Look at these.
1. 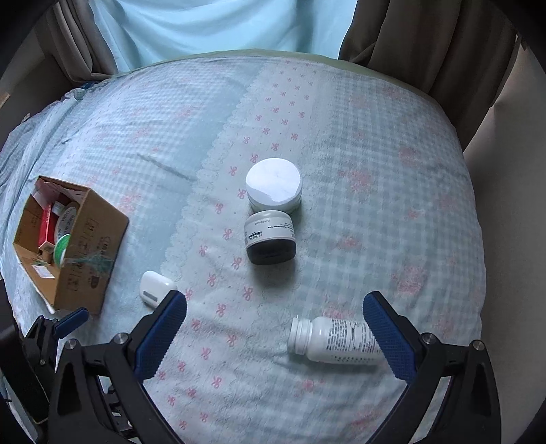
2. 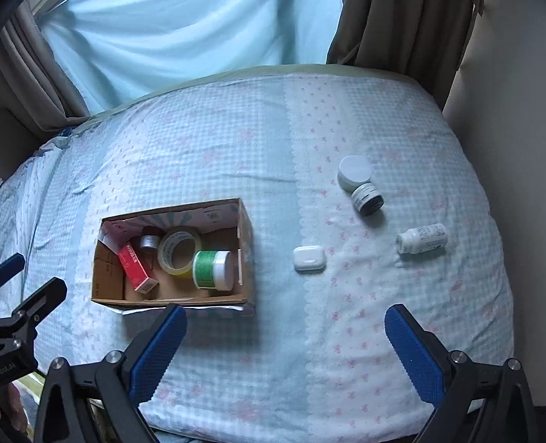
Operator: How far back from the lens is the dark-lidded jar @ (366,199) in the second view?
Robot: approximately 39.6 cm
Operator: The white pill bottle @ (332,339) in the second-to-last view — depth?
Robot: approximately 16.8 cm
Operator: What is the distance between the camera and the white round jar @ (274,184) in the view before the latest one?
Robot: approximately 23.2 cm
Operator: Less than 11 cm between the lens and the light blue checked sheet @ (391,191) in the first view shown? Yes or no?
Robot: no
